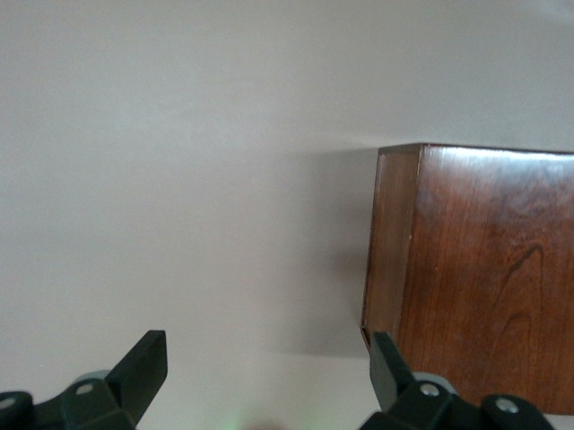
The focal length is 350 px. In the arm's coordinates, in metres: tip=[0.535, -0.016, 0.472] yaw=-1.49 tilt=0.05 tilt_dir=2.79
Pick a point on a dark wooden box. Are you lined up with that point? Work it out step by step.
Dark wooden box: pixel (469, 287)
Spot straight below the gripper: (289, 218)
Offset right in the image ≈ 0.229 m
Offset up in the image ≈ -0.063 m
Image right, in the arm's axes = (cos(yaw), sin(yaw)) = (cos(-1.49), sin(-1.49)) = (0.081, -0.997)
Image up, in the arm's axes = (-sin(yaw), cos(yaw)) = (0.997, 0.081)
Move = offset right · image right + offset up · image up = 0.229 · (0.081, -0.997) + (-0.063) · (0.997, 0.081) = (-0.044, -0.233) m
Goal = tip + move = (0.535, -0.016) + (-0.044, -0.233) = (0.491, -0.249) m
Distance to move = √((-0.044)² + (-0.233)²) = 0.237 m
Lined up (within 0.02 m)? 0.237 ≥ 0.02, so no
